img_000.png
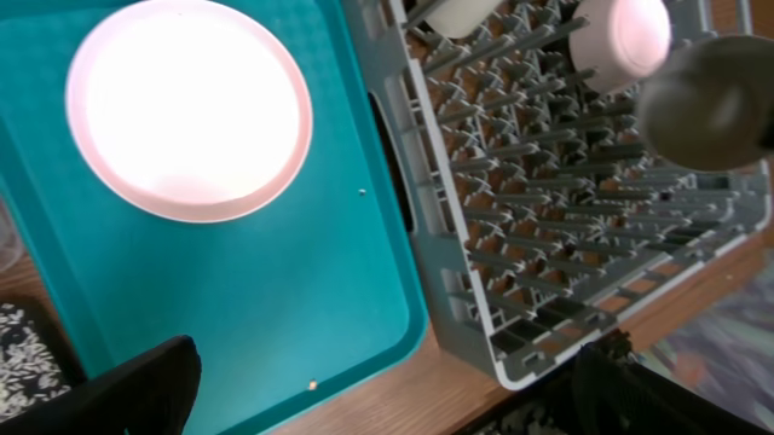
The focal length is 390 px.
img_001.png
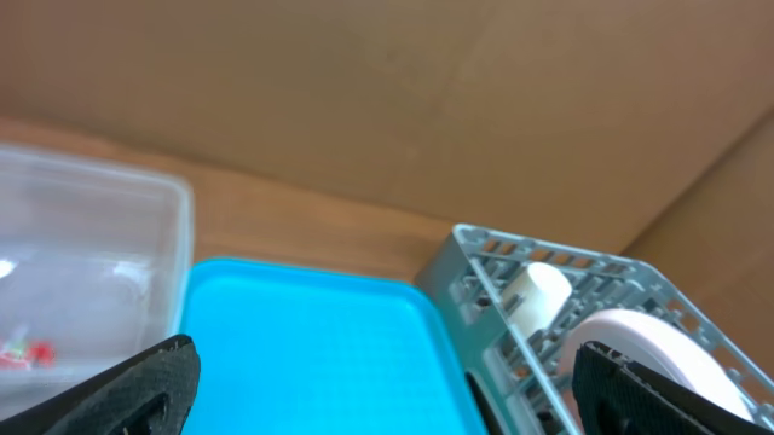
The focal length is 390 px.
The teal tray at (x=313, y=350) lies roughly 32.6 centimeters from the fingertips.
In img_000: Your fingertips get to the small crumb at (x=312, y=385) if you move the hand 7.6 centimeters left, 25.8 centimeters down and 21.3 centimeters forward.
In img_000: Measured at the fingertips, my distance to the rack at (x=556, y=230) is 43.3 centimeters.
